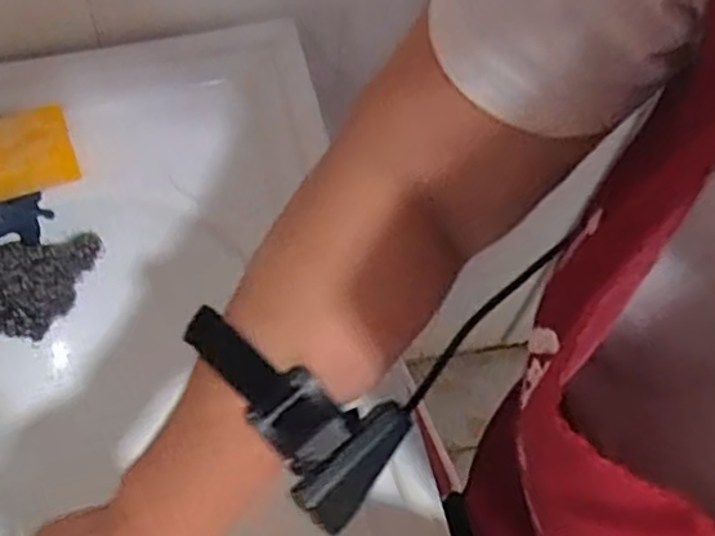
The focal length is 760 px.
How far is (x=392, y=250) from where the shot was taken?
1.087 feet

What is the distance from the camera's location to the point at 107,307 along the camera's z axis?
0.57m

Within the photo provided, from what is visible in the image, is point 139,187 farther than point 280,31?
No

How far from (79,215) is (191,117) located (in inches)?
4.53

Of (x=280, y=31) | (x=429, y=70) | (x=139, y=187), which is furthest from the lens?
(x=280, y=31)

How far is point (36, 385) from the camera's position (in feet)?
1.83

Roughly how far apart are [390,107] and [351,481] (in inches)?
6.88

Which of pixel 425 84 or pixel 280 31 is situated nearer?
pixel 425 84

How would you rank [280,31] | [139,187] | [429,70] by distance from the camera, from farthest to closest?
[280,31], [139,187], [429,70]

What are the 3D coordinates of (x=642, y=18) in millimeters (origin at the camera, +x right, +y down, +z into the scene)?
(80, -71, 241)

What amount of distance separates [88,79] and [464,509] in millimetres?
505

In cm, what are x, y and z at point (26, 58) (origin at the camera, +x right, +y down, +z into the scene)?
(-25.7, -16.3, 57.1)

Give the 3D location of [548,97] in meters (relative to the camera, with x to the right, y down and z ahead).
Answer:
(0.061, -0.056, 0.271)

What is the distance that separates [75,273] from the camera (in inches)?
21.56

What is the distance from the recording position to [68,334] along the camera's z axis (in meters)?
0.56

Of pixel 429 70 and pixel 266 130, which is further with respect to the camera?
pixel 266 130

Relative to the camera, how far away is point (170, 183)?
0.55 m

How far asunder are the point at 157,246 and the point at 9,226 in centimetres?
10.8

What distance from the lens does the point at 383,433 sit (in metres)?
0.37

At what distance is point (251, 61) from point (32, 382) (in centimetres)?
30.4

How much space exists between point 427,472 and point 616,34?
0.26 metres

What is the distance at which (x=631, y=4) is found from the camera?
0.24 metres

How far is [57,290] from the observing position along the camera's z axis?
0.54m
